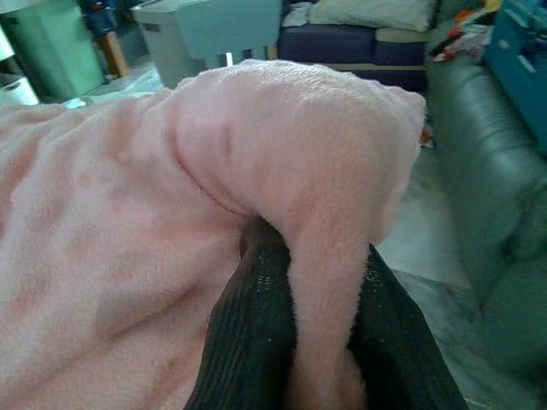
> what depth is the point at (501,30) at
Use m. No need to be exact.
Roughly 0.97m from the viewpoint.
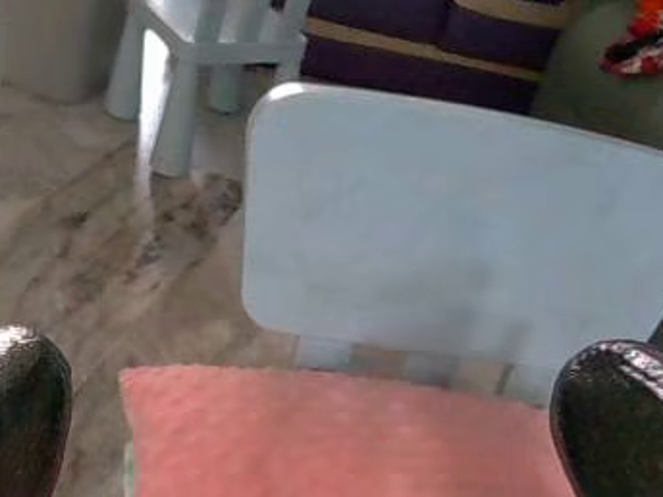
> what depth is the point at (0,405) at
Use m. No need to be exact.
Roughly 0.08m from the viewpoint.
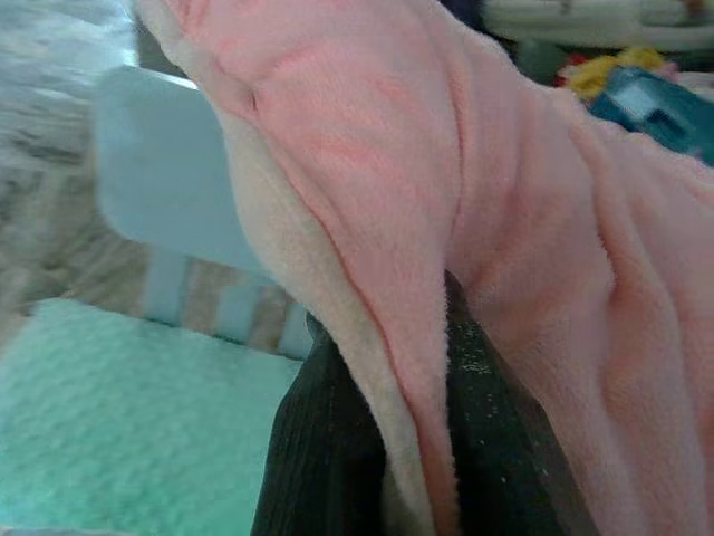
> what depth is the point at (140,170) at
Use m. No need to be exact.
Roughly 0.50m from the viewpoint.
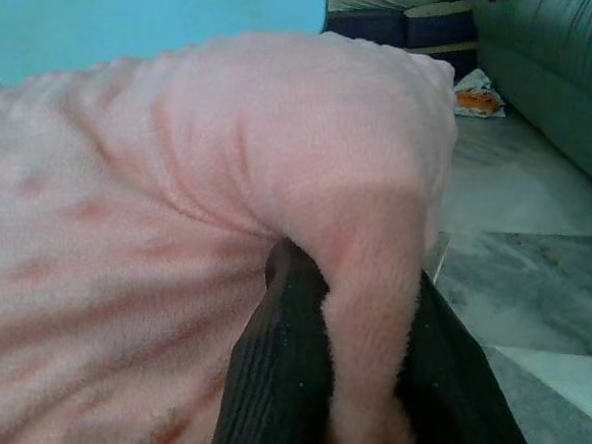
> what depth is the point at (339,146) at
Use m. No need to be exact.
Roughly 0.07m from the viewpoint.
